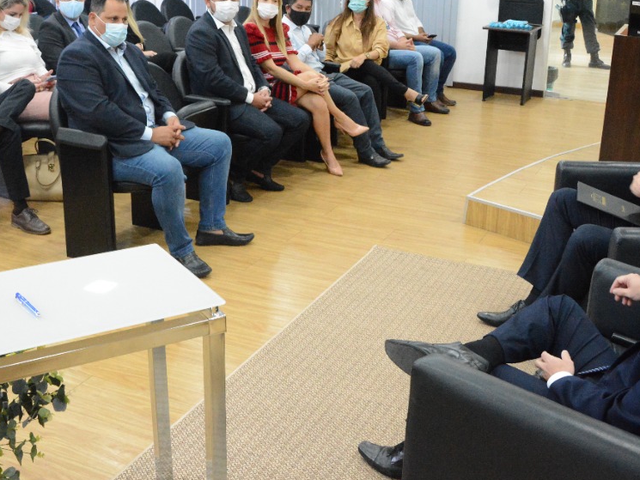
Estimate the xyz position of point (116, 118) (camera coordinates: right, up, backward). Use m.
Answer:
(-0.95, 0.57, -4.09)

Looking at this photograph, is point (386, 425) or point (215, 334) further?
point (386, 425)

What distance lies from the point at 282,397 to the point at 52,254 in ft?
6.00

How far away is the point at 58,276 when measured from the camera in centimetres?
230

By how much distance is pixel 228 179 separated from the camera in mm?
5236

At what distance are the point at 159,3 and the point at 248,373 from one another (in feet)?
26.0

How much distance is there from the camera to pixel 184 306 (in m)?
2.14

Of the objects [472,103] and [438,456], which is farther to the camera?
[472,103]

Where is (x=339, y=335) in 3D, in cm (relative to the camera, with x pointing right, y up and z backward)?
(8, -40, -369)

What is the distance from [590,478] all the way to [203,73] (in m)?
3.75

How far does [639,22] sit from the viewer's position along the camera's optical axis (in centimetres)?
563

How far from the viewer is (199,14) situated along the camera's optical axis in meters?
10.6

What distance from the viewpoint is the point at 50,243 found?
15.2 ft

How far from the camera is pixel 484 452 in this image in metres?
2.03

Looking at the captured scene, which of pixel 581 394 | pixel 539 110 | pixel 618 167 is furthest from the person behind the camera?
pixel 539 110

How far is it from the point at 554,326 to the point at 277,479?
963 mm

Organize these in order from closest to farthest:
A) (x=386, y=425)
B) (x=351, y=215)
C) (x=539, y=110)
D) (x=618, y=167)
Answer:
1. (x=386, y=425)
2. (x=618, y=167)
3. (x=351, y=215)
4. (x=539, y=110)

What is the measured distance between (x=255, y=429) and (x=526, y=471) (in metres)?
1.25

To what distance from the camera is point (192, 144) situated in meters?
4.52

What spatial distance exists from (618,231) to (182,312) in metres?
1.71

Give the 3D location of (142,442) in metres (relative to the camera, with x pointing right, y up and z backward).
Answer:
(-0.59, -0.67, -2.95)

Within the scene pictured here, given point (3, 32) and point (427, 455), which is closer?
point (427, 455)

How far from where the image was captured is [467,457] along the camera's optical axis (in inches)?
81.2
